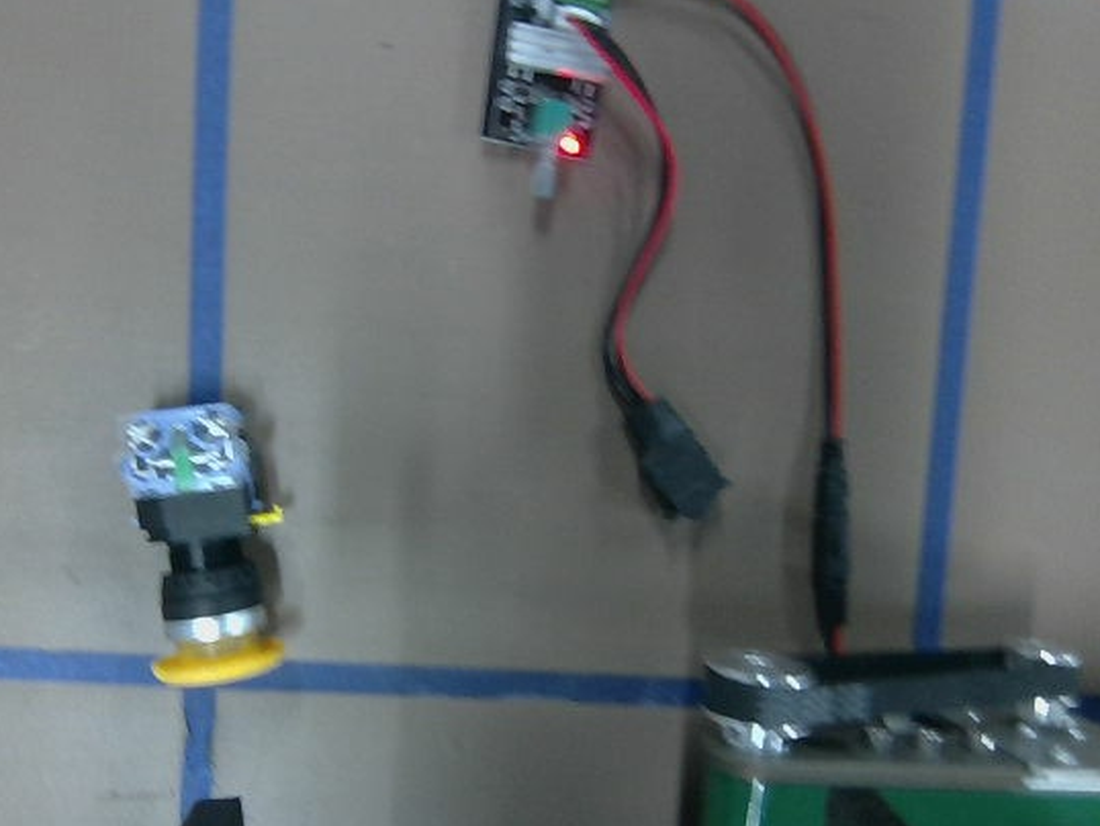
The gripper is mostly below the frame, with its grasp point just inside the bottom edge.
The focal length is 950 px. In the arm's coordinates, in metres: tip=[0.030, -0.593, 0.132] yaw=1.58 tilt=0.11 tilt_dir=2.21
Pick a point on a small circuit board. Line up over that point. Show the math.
Small circuit board: at (544, 72)
Spot straight below the gripper: (454, 631)
Gap right in the image ≈ 0.029 m
Gap up in the image ≈ 0.172 m
Image right, in the arm's axes = (cos(yaw), sin(yaw)) = (cos(1.58), sin(1.58)) = (-0.009, 1.000)
Image up, in the arm's axes = (-sin(yaw), cos(yaw)) = (-1.000, -0.009)
Move = gap right * image right + gap up * image up = 0.029 * (-0.009, 1.000) + 0.172 * (-1.000, -0.009) = (-0.172, 0.027) m
New position = tip + move = (0.030, -0.593) + (-0.172, 0.027) = (-0.142, -0.566) m
Length of the move = sqrt((-0.172)^2 + 0.027^2) = 0.174 m
Already lined up (within 0.02 m)? 0.174 >= 0.02, so no
